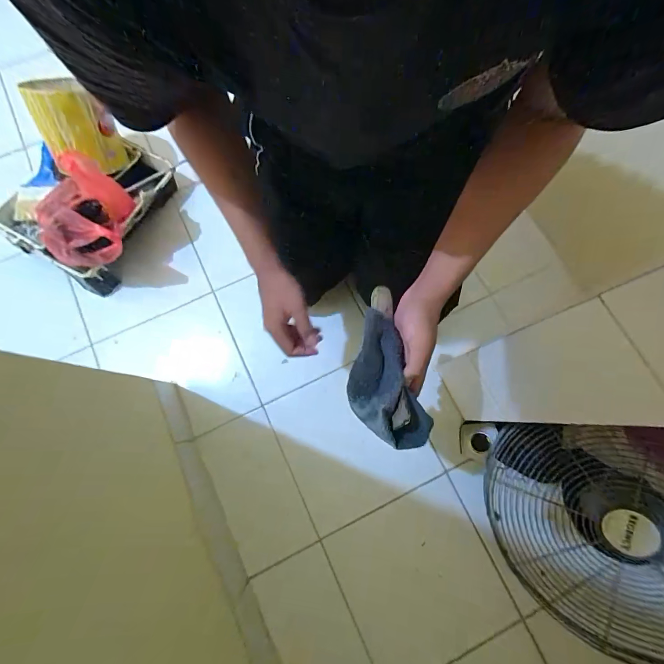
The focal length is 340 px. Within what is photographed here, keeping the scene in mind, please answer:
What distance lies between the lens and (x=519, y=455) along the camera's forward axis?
0.664 m

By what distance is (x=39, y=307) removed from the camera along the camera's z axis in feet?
3.724

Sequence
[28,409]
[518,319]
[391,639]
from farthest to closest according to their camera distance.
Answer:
[518,319] → [391,639] → [28,409]

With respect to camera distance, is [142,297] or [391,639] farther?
[142,297]

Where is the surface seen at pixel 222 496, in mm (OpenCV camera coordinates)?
(-234, 352, 720)

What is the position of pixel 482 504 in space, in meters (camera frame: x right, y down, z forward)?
(0.313, 0.360, 0.699)

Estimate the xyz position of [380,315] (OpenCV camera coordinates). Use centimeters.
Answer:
(6.5, -2.2, 45.4)

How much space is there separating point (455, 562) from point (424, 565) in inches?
2.51

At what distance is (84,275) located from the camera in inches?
29.88

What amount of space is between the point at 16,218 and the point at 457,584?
1.222 metres

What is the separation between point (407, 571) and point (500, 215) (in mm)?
687

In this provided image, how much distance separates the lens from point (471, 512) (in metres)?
0.701

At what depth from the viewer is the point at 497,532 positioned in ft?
2.218

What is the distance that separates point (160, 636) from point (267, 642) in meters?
0.211

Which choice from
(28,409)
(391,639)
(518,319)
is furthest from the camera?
(518,319)

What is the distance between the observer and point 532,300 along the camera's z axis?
2.557 feet

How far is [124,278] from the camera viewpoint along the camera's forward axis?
81.3 cm

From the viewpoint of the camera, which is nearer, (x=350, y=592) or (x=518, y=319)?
(x=350, y=592)

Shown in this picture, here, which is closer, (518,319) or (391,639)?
(391,639)

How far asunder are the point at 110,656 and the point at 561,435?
84.8cm

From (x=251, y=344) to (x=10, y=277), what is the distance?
87.8 cm

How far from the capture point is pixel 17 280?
42.19 inches

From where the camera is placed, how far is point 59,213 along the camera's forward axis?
0.649 m
